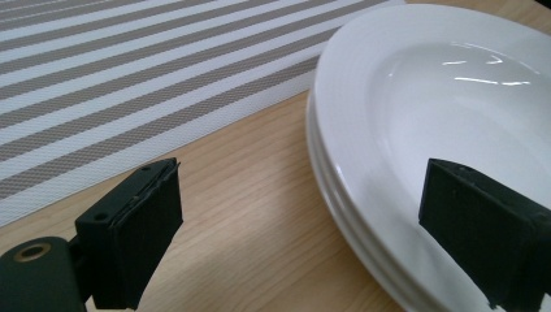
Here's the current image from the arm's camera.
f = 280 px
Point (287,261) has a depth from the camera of 5.5 inches.
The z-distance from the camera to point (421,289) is 3.8 inches.
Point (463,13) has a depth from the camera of 7.6 inches.
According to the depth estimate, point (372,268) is 4.3 inches from the camera.
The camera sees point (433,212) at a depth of 3.4 inches.
